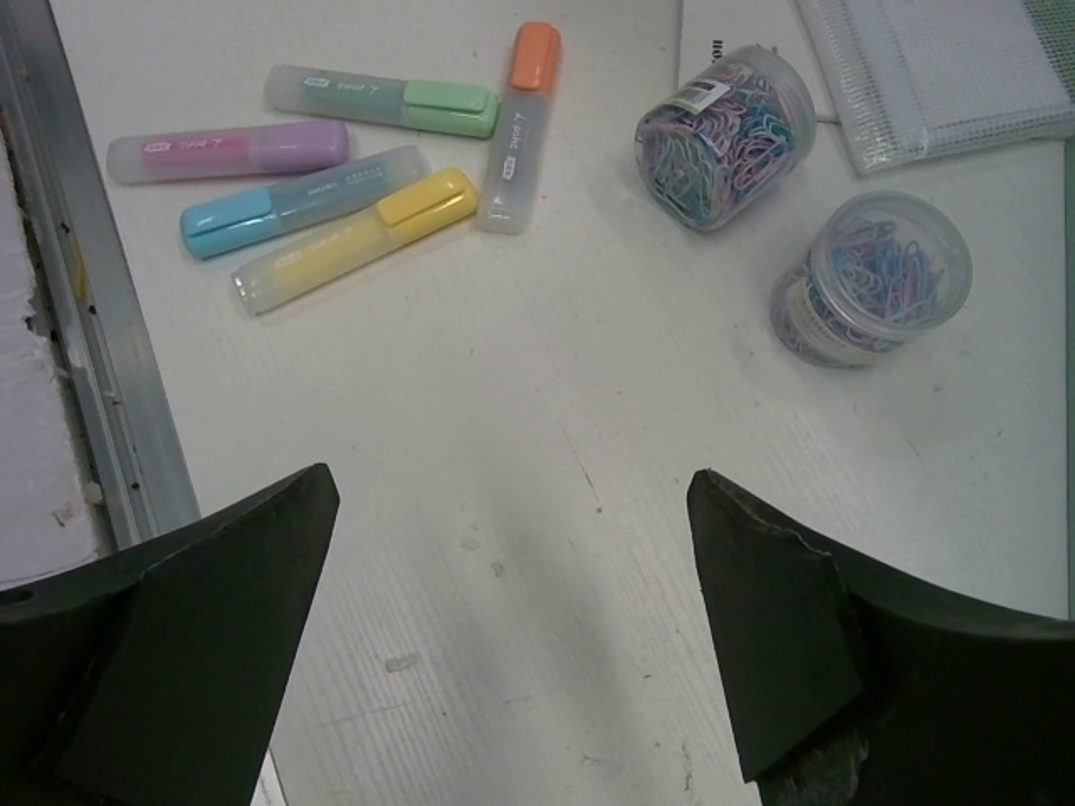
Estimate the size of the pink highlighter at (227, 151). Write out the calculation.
Real size ≈ 12.0 cm
Edge pixels: (106, 159), (347, 144)
Size in the image = √((347 - 106)² + (159 - 144)²) = 241 px
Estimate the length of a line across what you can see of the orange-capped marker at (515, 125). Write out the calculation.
Real size ≈ 2.3 cm
Edge pixels: (498, 122), (544, 132)
Size in the image = √((544 - 498)² + (132 - 122)²) = 47 px
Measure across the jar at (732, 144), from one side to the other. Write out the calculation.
Real size ≈ 5.6 cm
Edge pixels: (687, 83), (766, 189)
Size in the image = √((766 - 687)² + (189 - 83)²) = 132 px
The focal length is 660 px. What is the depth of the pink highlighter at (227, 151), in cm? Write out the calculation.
Distance = focal length × real size / size in the image = 660 × 12.0 / 241 = 32.9 cm
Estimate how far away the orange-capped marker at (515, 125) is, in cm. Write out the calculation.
Distance = focal length × real size / size in the image = 660 × 2.3 / 47 = 32.3 cm
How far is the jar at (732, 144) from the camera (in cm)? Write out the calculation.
Distance = focal length × real size / size in the image = 660 × 5.6 / 132 = 28.0 cm
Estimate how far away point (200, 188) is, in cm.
32.5
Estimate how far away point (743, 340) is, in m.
0.295
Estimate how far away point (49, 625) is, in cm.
6.5
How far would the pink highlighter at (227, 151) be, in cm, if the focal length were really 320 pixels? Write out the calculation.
Distance = focal length × real size / size in the image = 320 × 12.0 / 241 = 15.9 cm
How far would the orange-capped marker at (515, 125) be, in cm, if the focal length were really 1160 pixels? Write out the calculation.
Distance = focal length × real size / size in the image = 1160 × 2.3 / 47 = 56.8 cm
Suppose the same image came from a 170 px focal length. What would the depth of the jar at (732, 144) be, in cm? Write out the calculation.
Distance = focal length × real size / size in the image = 170 × 5.6 / 132 = 7.2 cm
